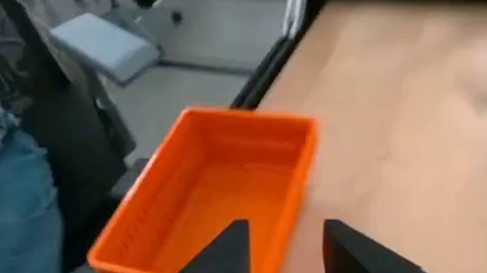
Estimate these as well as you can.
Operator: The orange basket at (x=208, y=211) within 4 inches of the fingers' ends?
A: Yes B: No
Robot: B
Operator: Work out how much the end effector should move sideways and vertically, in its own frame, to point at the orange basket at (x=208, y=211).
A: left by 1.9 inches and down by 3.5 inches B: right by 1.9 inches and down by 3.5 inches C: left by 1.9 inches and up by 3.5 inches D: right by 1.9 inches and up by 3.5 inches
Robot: A
